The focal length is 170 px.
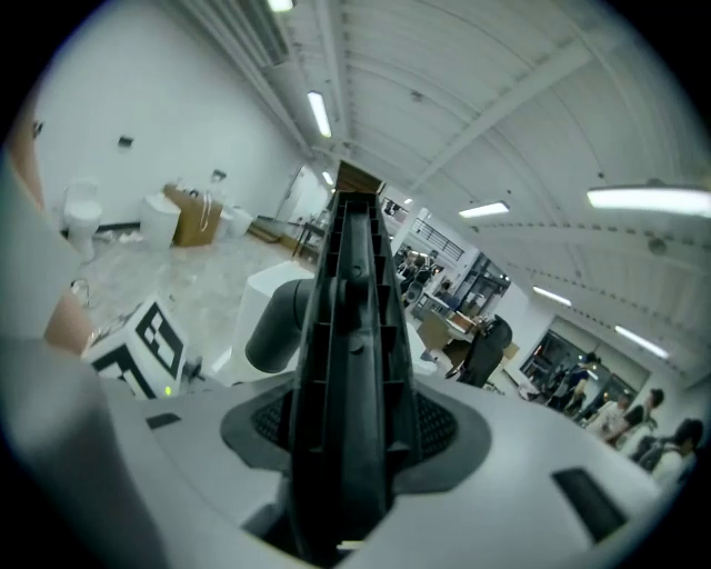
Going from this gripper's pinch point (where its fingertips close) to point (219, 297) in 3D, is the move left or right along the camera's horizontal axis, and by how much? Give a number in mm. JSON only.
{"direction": "left", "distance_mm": 1328}

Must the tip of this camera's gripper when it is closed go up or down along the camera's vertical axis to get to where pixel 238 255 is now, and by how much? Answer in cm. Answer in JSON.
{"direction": "up", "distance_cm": 56.3}

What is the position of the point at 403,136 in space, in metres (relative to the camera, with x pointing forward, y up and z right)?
(2.064, 2.386, 0.732)

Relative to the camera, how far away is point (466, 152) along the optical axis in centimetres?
167.8

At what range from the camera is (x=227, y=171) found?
2.21 m

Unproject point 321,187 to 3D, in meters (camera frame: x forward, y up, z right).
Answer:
(5.349, 3.541, -1.262)

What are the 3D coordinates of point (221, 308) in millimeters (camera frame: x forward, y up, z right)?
(1266, -189, -1223)

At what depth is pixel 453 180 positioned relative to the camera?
97.79 inches

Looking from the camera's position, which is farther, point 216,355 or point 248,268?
point 248,268

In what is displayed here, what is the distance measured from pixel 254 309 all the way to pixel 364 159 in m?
4.06

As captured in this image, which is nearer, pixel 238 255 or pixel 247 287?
pixel 247 287

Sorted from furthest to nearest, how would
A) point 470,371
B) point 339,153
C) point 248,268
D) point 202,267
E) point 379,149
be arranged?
1. point 339,153
2. point 379,149
3. point 248,268
4. point 202,267
5. point 470,371

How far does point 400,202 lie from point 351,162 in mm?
2116

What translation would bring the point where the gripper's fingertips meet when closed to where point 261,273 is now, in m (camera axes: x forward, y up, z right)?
(0.943, 0.145, -0.644)

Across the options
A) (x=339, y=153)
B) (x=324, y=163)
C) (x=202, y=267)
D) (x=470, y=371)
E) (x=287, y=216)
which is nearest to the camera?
(x=470, y=371)

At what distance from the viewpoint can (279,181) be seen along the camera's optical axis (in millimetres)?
3923

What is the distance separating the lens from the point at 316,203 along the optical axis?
560.3 centimetres

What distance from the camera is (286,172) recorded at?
155.43 inches

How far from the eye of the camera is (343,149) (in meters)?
3.35

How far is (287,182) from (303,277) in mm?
4515

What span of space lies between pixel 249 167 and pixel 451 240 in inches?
238.93

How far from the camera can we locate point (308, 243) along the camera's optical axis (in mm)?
4041

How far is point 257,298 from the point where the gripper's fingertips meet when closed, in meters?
0.98

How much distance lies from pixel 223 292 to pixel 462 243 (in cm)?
643.5

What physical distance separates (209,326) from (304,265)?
107.95 inches

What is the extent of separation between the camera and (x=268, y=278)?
1.05m

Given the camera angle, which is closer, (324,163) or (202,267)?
(202,267)
